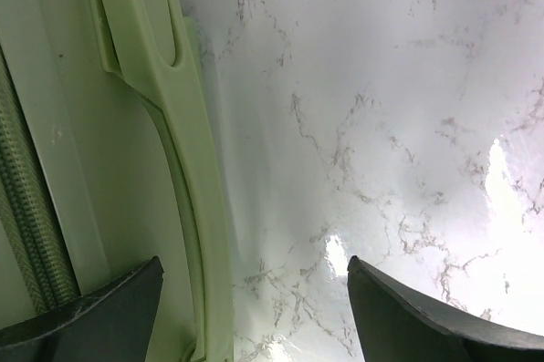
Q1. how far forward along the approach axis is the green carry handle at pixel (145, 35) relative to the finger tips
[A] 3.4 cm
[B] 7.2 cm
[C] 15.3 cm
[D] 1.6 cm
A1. [A] 3.4 cm

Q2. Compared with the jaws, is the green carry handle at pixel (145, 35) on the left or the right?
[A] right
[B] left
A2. [B] left

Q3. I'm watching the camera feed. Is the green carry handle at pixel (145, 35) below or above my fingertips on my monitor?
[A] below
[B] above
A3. [B] above

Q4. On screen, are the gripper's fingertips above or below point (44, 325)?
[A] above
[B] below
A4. [A] above

